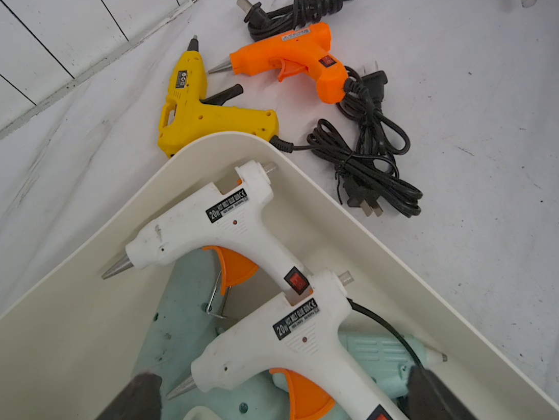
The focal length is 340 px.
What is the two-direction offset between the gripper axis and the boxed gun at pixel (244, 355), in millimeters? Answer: 16 mm left, 77 mm down
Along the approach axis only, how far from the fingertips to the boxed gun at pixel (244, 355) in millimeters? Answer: 70 mm
